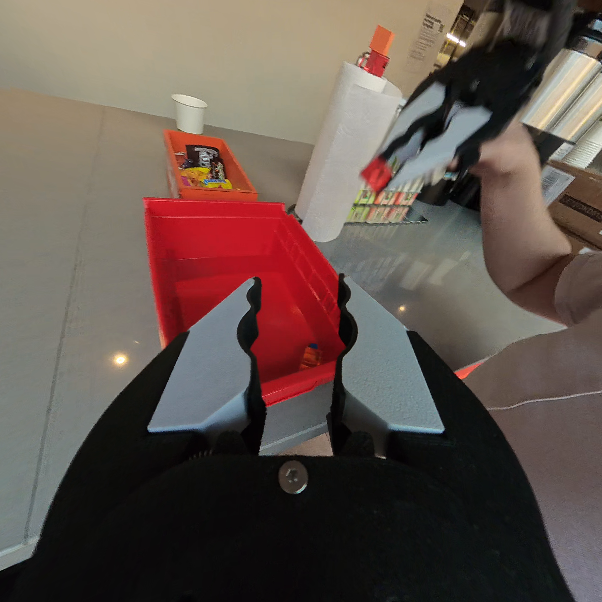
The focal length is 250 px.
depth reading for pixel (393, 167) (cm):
46.5
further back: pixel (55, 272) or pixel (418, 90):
pixel (55, 272)
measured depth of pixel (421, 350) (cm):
8.5
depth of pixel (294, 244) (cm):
41.2
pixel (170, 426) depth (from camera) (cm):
6.3
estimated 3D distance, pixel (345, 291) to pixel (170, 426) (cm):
8.5
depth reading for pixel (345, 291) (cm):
11.9
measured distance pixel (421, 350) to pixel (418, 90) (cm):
29.8
